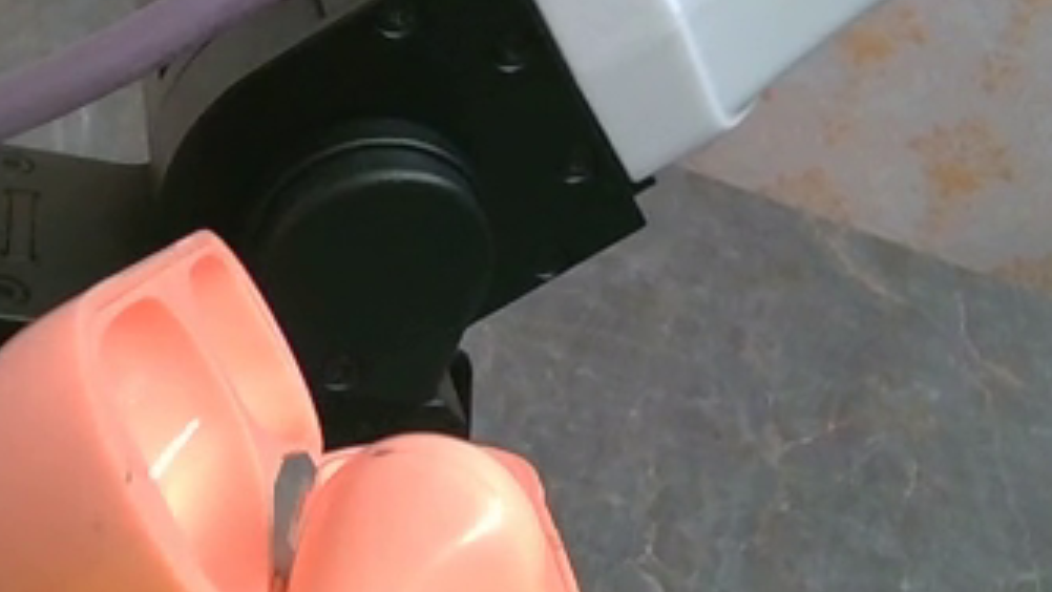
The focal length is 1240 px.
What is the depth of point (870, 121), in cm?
72.0
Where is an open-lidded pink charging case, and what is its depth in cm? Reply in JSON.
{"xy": [114, 448], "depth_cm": 5.8}
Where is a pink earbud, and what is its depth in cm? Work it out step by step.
Position in the image: (414, 590)
Edge pixels: (288, 579), (543, 579)
Apparent size = 543 - 288 = 255 px
Actual size: about 1.4 cm
Depth = focal length * actual size / apparent size = 1240 * 1.4 / 255 = 6.8 cm
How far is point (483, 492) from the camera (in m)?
0.069
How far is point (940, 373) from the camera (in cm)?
59.0
